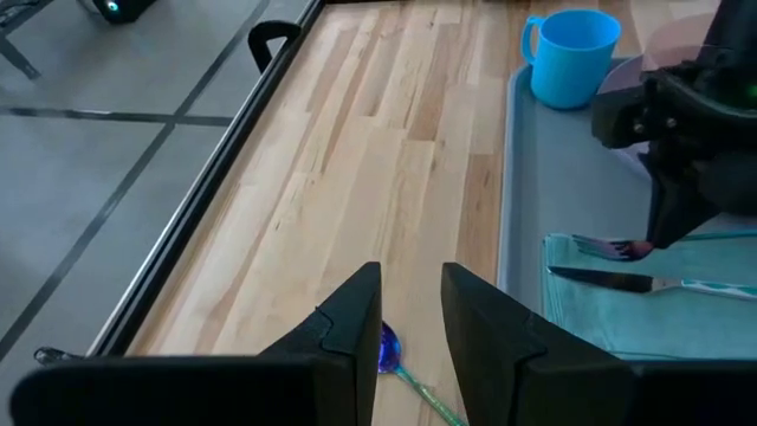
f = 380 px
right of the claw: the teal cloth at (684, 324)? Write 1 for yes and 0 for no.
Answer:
1
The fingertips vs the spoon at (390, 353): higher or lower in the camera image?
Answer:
The fingertips are higher in the camera image.
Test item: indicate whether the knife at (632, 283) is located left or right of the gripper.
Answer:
right
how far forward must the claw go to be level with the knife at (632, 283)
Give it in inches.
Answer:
Something like 8.1 in.
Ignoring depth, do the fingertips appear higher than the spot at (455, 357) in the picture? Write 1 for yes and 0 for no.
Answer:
1.
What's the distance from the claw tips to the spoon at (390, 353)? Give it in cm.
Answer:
About 24.9 cm.
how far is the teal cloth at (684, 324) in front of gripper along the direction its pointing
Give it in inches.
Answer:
About 6.7 in, forward only.
